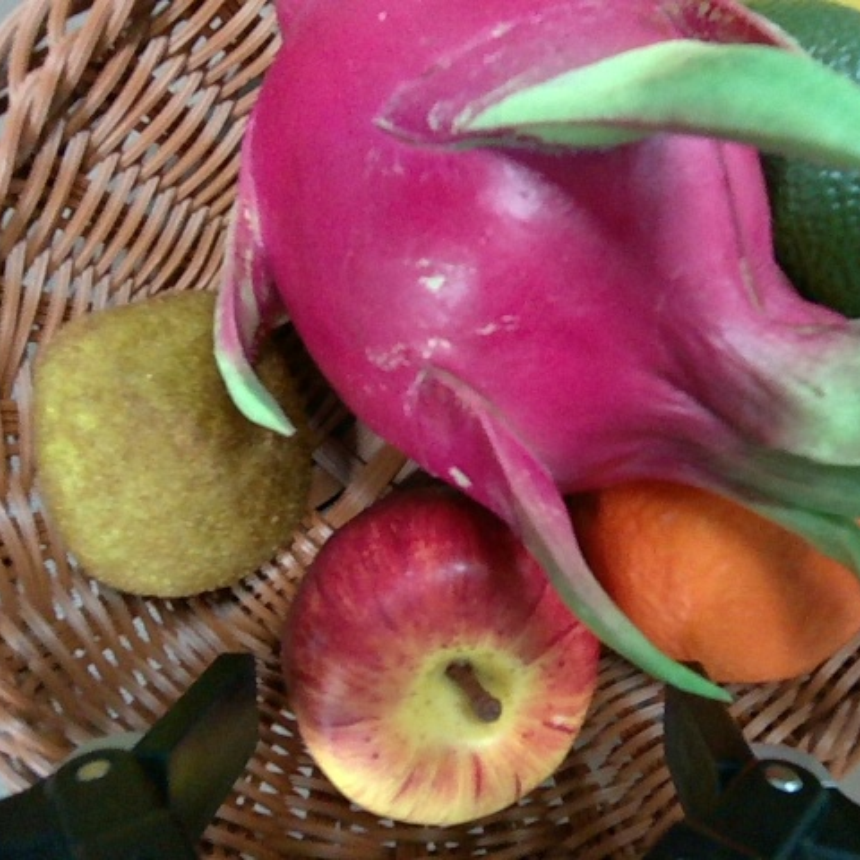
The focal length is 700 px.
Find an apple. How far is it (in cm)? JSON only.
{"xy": [438, 663], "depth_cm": 14.0}
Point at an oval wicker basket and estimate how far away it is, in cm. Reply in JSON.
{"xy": [83, 144], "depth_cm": 14.9}
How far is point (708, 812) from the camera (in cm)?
9.4
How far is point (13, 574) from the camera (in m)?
0.147
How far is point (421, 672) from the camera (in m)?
0.139
